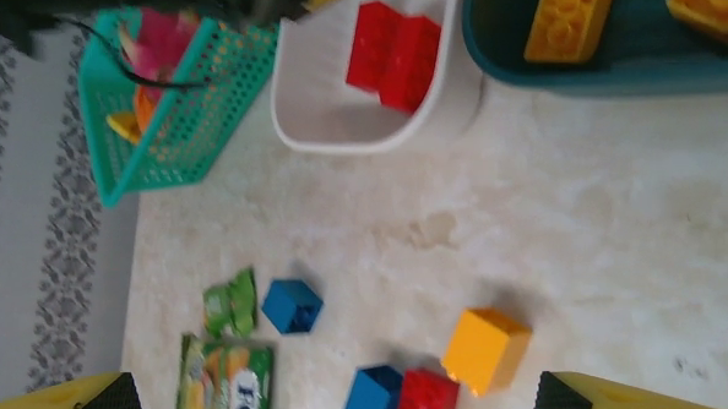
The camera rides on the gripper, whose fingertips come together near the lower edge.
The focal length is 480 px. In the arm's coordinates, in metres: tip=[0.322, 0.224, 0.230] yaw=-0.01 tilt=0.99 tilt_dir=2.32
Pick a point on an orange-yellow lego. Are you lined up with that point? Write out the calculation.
Orange-yellow lego: at (487, 349)
Going straight down, the gripper lands at: (649, 343)
Error right in the image: about -0.073 m
Error up in the image: about -0.004 m
Image right, in the arm's axes = (cos(yaw), sin(yaw)) = (cos(-0.01), sin(-0.01)) = (1.000, -0.010)
Image up, in the arm's axes = (-sin(yaw), cos(yaw)) = (0.010, 1.000)
Move = error right * image right + error up * image up = -0.073 * (1.000, -0.010) + (-0.004) * (0.010, 1.000) = (-0.073, -0.003) m
Goal = tip + move = (0.322, 0.224) + (-0.073, -0.003) = (0.249, 0.221) m
Length of the move = sqrt((-0.073)^2 + (-0.003)^2) = 0.073 m
Lined up (within 0.02 m)? 0.073 >= 0.02, so no
